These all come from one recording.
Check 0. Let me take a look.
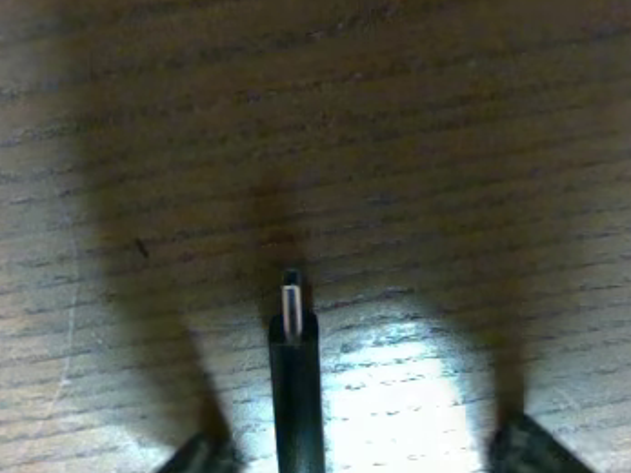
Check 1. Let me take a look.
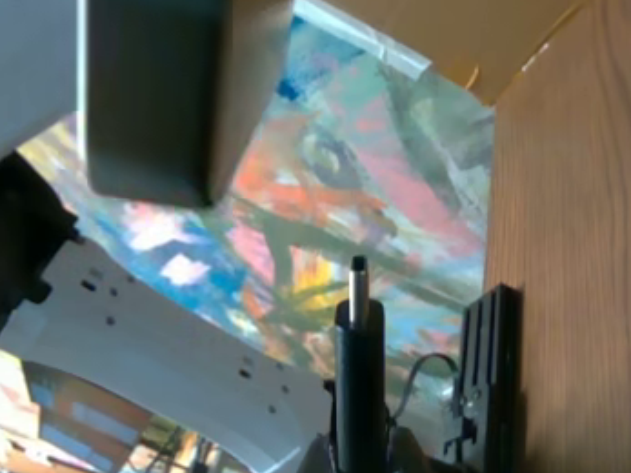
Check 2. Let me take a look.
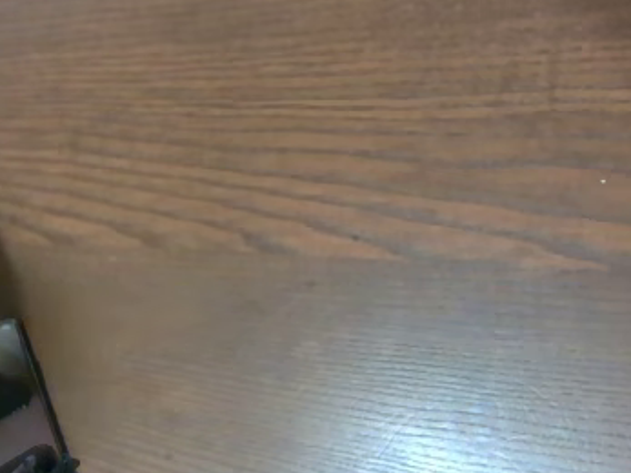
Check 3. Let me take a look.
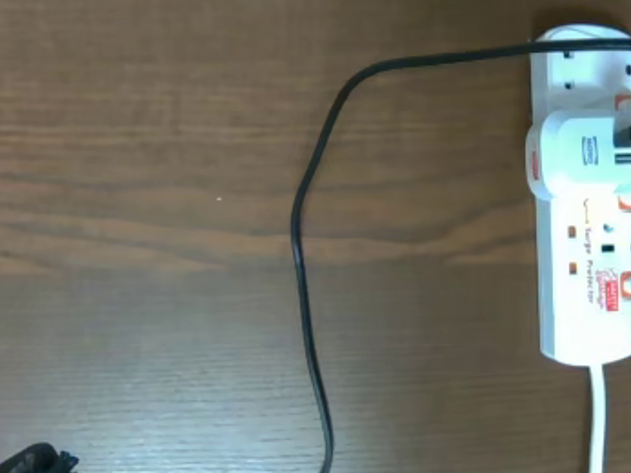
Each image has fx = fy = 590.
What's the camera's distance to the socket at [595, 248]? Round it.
35cm
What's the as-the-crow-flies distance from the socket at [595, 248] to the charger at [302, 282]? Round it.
18cm
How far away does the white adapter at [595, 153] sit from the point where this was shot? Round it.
32cm
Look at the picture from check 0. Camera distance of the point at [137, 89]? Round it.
7cm
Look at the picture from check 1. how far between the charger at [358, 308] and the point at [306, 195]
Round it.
101cm
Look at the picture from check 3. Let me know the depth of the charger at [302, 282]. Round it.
37cm
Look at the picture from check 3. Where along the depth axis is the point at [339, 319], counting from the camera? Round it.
37cm
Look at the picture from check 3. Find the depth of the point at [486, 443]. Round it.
37cm
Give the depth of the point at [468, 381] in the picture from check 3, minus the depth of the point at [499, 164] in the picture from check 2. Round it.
6cm
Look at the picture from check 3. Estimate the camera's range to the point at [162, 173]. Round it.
37cm
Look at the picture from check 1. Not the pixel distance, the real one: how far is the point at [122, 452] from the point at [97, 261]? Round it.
215cm
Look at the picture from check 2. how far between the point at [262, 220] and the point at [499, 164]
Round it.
15cm
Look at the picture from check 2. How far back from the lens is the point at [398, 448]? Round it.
33cm
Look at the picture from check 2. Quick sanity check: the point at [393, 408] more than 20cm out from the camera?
Yes
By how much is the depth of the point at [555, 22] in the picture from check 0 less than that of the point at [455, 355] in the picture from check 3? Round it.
31cm
